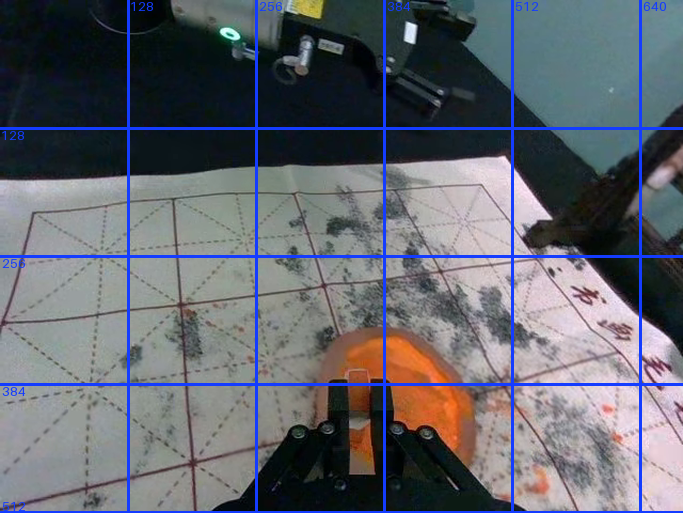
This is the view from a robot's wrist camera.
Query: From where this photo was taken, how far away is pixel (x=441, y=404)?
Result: 24.5cm
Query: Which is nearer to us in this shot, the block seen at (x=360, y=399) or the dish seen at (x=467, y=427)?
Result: the block
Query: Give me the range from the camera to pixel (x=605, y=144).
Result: 46.7cm
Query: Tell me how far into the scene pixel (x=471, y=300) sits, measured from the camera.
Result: 32.3cm
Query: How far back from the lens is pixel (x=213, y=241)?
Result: 31.4cm
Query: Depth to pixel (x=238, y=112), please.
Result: 43.0cm
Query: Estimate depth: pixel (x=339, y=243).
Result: 33.7cm
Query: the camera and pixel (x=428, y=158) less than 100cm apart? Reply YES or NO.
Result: YES
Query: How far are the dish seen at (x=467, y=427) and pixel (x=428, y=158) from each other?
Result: 28.6cm
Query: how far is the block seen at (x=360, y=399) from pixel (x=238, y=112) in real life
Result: 35.8cm
